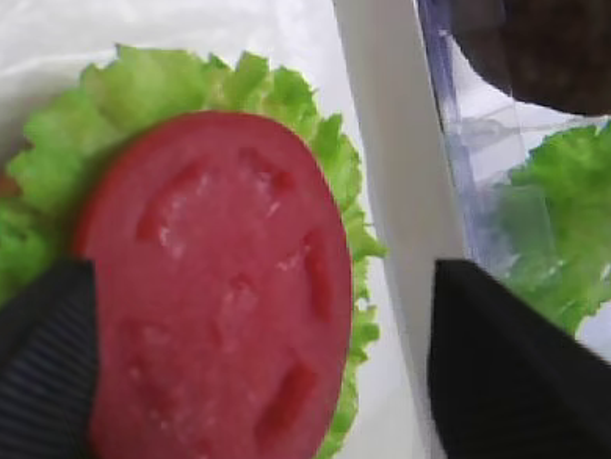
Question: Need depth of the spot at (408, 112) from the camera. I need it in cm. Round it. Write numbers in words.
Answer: Twenty-five centimetres.

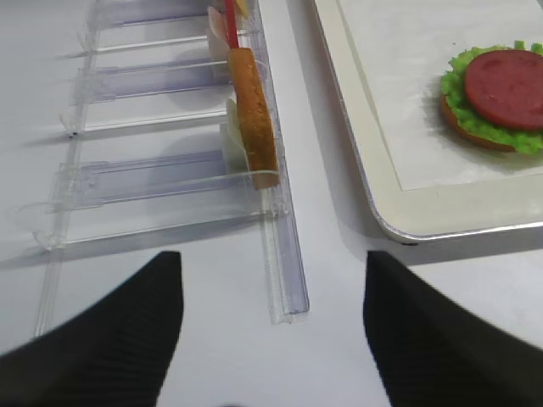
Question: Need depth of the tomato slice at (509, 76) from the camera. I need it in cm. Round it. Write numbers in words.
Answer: Thirty-four centimetres.

